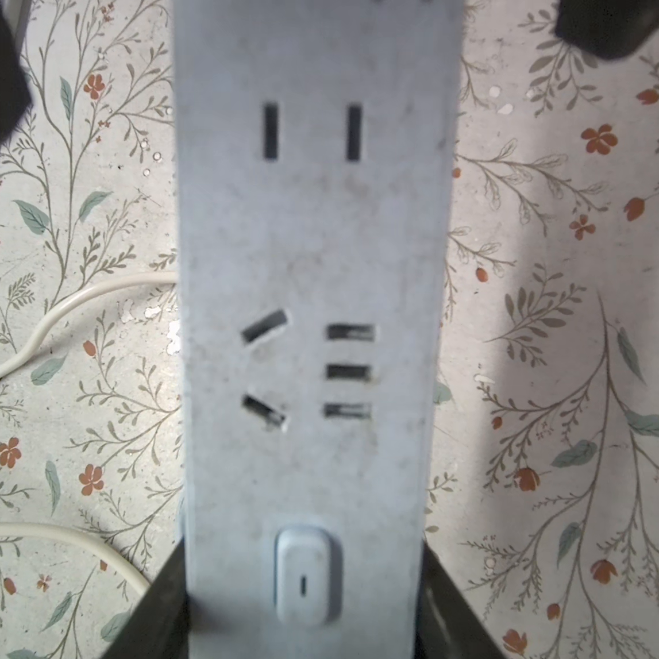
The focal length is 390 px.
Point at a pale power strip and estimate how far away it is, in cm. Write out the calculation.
Position in the image: (311, 269)
Opposite edges: (183, 344), (437, 344)
Size in the image = 437 - 183 = 254 px
Physical size ≈ 4.0 cm
Distance from the camera = focal length * physical size / size in the image = 390 * 4.0 / 254 = 6.1 cm
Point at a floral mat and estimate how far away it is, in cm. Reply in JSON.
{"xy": [648, 369], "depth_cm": 19.9}
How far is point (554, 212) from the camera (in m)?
0.211
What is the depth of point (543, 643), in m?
0.199
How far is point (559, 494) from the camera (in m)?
0.202
